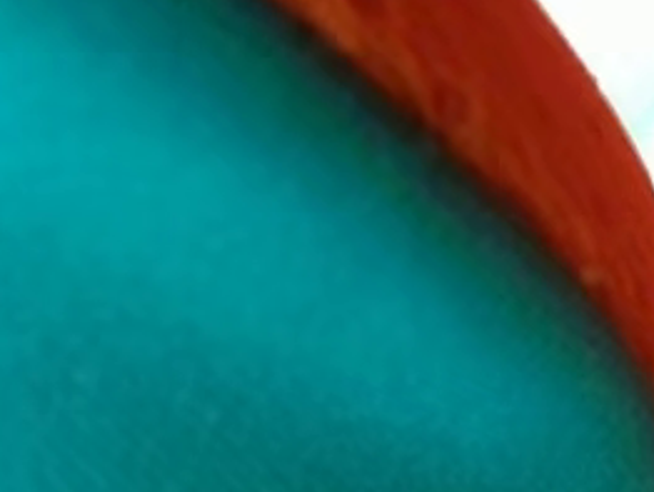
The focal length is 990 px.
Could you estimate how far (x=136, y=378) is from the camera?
0.053 meters

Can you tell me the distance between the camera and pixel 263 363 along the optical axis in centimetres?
5.3

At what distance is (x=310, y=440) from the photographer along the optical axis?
5.3cm

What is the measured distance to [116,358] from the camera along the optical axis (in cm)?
5.3

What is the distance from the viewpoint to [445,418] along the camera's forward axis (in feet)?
0.175

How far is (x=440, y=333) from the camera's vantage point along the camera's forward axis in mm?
53

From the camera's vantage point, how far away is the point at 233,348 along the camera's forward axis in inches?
2.08

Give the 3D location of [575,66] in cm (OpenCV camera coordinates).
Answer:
(1.7, -1.2, 6.6)

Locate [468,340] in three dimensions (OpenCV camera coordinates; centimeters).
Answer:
(0.8, 0.5, 5.3)

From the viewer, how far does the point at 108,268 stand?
53 mm

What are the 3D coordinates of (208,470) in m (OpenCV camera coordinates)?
(-0.006, 0.012, 0.053)

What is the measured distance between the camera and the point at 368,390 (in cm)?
5.3
